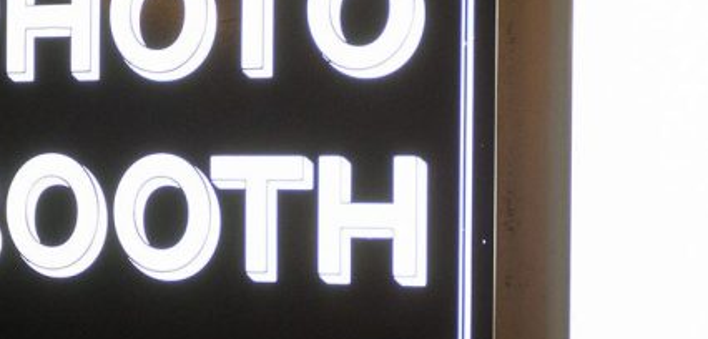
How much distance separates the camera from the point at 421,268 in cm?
134

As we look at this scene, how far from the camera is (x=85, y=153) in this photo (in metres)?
1.44

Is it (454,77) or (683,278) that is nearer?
(454,77)

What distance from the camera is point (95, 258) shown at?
1.43 metres

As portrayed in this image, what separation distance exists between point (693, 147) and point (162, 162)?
0.69 m

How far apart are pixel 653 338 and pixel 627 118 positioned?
0.80 ft

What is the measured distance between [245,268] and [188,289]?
0.19 feet

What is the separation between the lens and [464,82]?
1.33 metres

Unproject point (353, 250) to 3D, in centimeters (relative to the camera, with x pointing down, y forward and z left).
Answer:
(7, 136, 0)

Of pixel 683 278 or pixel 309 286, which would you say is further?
pixel 683 278

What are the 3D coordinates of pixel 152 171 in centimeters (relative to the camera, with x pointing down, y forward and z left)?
(0, 141, 18)

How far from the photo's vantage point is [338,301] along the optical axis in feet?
4.48

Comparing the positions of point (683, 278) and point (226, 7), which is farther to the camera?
point (683, 278)

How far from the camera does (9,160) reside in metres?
1.46

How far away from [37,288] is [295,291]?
0.25 metres

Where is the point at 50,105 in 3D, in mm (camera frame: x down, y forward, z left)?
(-57, 1451, 273)

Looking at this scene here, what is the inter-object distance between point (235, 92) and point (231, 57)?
1.2 inches

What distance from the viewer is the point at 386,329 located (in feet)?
4.45

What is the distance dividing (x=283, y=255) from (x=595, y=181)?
0.30 metres

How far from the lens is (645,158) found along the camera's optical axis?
5.39 ft

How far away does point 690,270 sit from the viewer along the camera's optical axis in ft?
5.91
